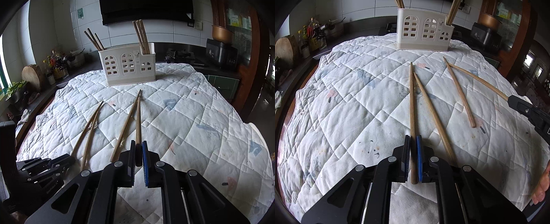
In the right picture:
Query: Which would the camera see as farther away: pixel (x=441, y=95) or pixel (x=464, y=73)?
Result: pixel (x=464, y=73)
Query: how far apart the white quilted cloth located at (x=347, y=106) and pixel (x=498, y=65)
Report lengths in inches. Digits only.
Result: 48.4
Query: From this vantage point, how far off is the white quilted cloth located at (x=347, y=106)? Report lengths in inches. Digits only.
Result: 5.8
Query: How do pixel (x=488, y=151) and pixel (x=440, y=171) compare, which is closer to the camera?
Result: pixel (x=440, y=171)
